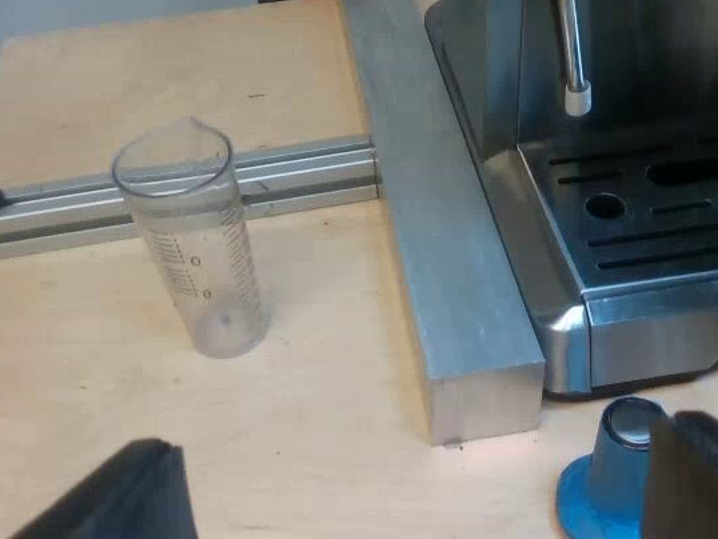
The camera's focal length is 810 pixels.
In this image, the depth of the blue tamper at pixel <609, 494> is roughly 31 centimeters.
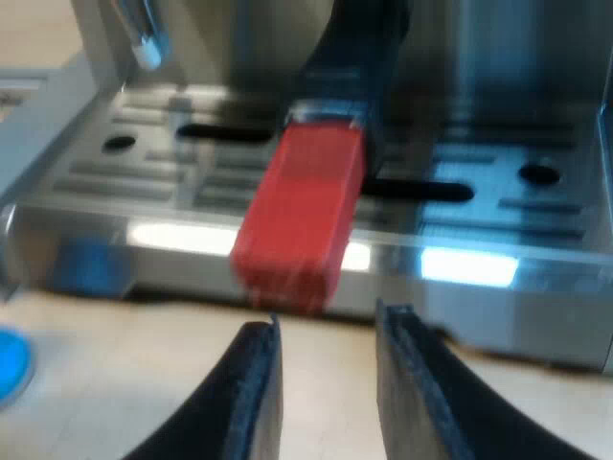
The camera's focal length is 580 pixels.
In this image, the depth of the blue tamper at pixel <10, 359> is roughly 28 centimeters.
